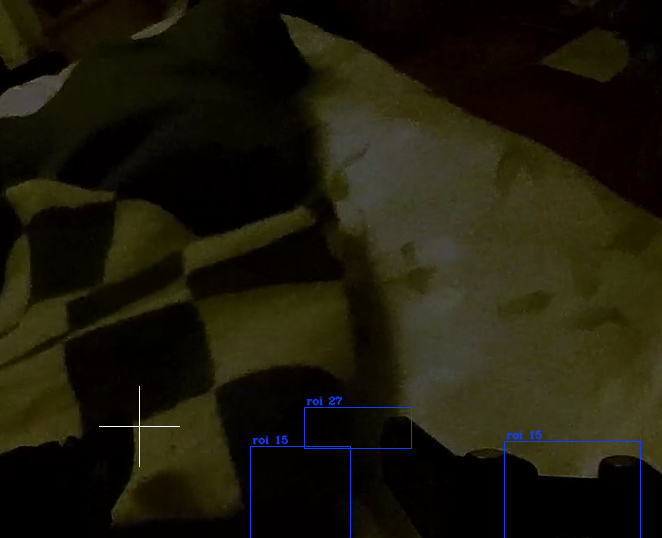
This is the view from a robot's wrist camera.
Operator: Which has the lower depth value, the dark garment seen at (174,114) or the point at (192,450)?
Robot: the point at (192,450)
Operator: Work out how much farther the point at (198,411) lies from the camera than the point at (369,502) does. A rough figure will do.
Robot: 3 centimeters
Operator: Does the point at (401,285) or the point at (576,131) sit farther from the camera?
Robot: the point at (576,131)
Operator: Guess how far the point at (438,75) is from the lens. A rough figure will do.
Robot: 162 centimeters
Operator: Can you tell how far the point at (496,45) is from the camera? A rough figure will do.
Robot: 164 centimeters
